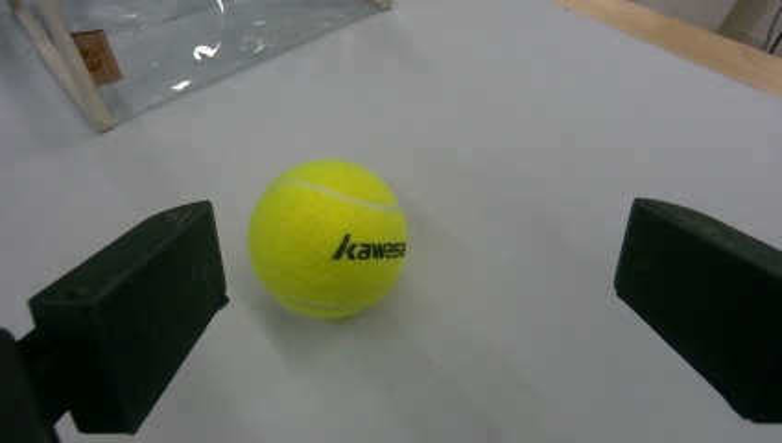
Were the photo printed and hung upside down on a wall, which of the ball or the small tag located at (94, 56) would be seen nearer the floor?
(1) the ball (2) the small tag
Answer: 2
Which side edge of the image is the small tag located at (94, 56) close to, left or right?
(1) left (2) right
Answer: 1
Looking through the back of a transparency of this image, is the small tag located at (94, 56) on the right or left of the ball?
(1) right (2) left
Answer: 1
Moving your eyes upward from the bottom of the picture, which do you hit first: the ball or the small tag located at (94, 56)?
(1) the small tag (2) the ball
Answer: 2
